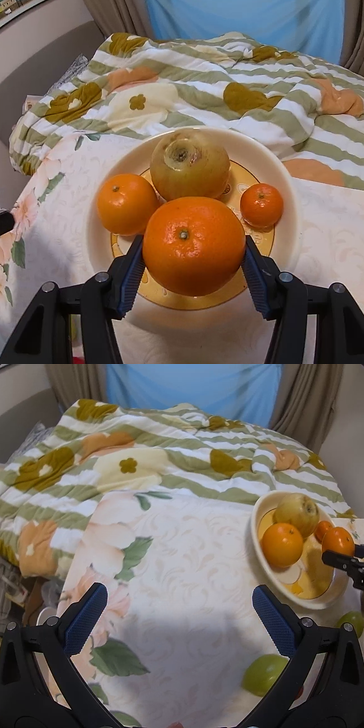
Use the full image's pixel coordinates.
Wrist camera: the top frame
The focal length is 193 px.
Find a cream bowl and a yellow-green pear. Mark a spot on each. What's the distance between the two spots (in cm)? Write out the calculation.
Cream bowl: pixel (289, 196), depth ≈ 14.7 cm
Yellow-green pear: pixel (190, 165), depth ≈ 14.5 cm
Offset across the image ≈ 8.6 cm
Depth offset = 14.7 - 14.5 = 0.2 cm
Distance = sqrt(offset across the image^2 + depth offset^2) = sqrt(8.6^2 + 0.2^2) = 8.6 cm
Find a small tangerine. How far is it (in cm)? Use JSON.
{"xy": [262, 205], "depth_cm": 14.6}
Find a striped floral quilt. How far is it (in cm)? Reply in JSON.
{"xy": [254, 81], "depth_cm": 60.6}
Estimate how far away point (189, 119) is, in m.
0.541
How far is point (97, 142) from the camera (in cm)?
28.8
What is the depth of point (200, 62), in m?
0.651
